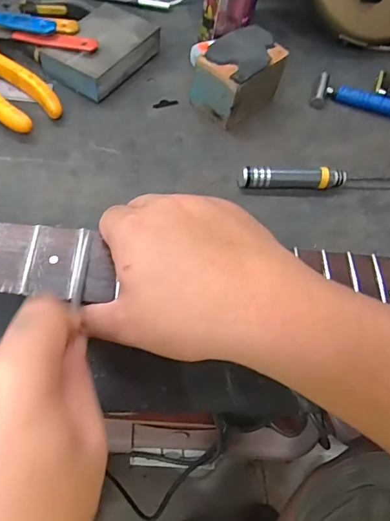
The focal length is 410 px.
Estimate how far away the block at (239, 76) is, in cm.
37.7
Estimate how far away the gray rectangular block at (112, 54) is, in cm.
40.0
